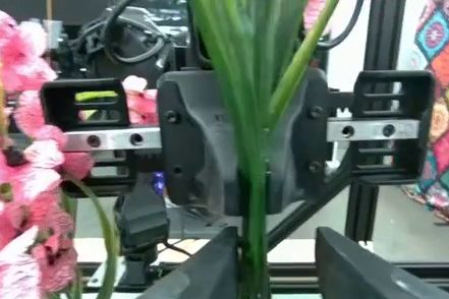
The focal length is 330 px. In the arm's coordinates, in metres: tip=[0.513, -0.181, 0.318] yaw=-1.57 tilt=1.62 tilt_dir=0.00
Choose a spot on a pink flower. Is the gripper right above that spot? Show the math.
Pink flower: pixel (18, 40)
Spot straight below the gripper: (278, 243)
Error right in the picture ≈ -0.122 m
Error up in the picture ≈ 0.070 m
Picture right, in the arm's axes = (cos(yaw), sin(yaw)) = (cos(-1.57), sin(-1.57)) = (0.001, -1.000)
Picture up, in the arm's axes = (-sin(yaw), cos(yaw)) = (1.000, 0.001)
Move = error right × picture right + error up × picture up = -0.122 × (0.001, -1.000) + 0.070 × (1.000, 0.001) = (0.070, 0.122) m
New position = tip + move = (0.513, -0.181) + (0.070, 0.122) = (0.583, -0.059) m
Distance to move = √(0.070² + 0.122²) = 0.141 m
Lined up (within 0.02 m)? 0.141 ≥ 0.02, so no
